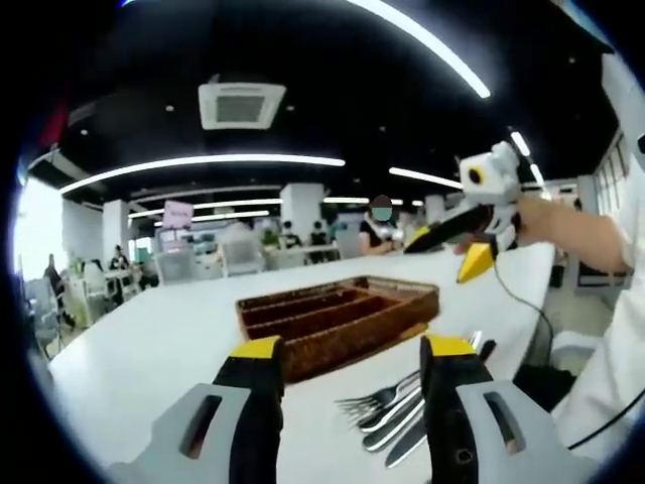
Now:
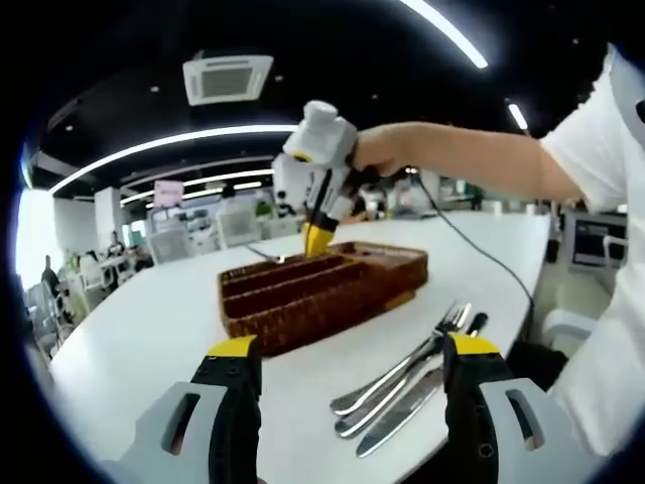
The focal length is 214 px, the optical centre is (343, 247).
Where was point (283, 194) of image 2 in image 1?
[289, 224]
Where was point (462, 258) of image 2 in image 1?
[470, 290]
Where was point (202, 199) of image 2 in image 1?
[210, 223]
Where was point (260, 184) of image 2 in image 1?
[268, 212]
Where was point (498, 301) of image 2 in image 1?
[506, 329]
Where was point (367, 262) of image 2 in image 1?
[382, 296]
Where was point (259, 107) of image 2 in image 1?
[270, 136]
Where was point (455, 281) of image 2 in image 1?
[464, 312]
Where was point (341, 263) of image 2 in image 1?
[357, 297]
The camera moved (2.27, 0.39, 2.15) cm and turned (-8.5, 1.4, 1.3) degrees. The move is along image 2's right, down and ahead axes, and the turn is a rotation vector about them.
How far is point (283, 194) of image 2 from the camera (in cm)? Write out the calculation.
In image 1: (289, 224)
Lens distortion: small
Without the rotation = (289, 224) rotated by (8.5, -1.4, -1.3) degrees = (281, 192)
Parallax in x = 281 − 283 = -2 px, too small to triangulate
Depth ≈ 398.3 cm
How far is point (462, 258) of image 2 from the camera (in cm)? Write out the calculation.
In image 1: (470, 290)
Lens distortion: too large to triangulate
Depth ≈ 45.7 cm
